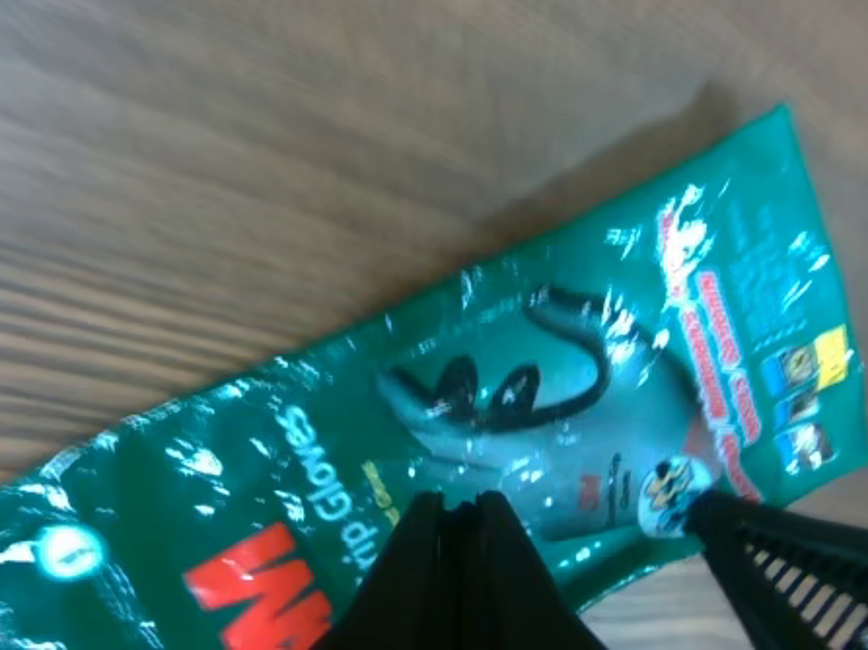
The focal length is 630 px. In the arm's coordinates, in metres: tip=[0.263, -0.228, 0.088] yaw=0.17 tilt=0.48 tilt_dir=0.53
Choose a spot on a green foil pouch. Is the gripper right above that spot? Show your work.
Green foil pouch: pixel (619, 374)
Spot straight below the gripper: (306, 327)
Error right in the image ≈ 0.095 m
Error up in the image ≈ -0.021 m
Image right, in the arm's axes = (cos(yaw), sin(yaw)) = (cos(0.17), sin(0.17)) = (0.986, 0.169)
Image up, in the arm's axes = (-sin(yaw), cos(yaw)) = (-0.169, 0.986)
Move = error right * image right + error up * image up = 0.095 * (0.986, 0.169) + (-0.021) * (-0.169, 0.986) = (0.097, -0.005) m
New position = tip + move = (0.263, -0.228) + (0.097, -0.005) = (0.360, -0.233) m
Length of the move = sqrt(0.097^2 + (-0.005)^2) = 0.097 m
Lined up (within 0.02 m)? 0.097 >= 0.02, so no
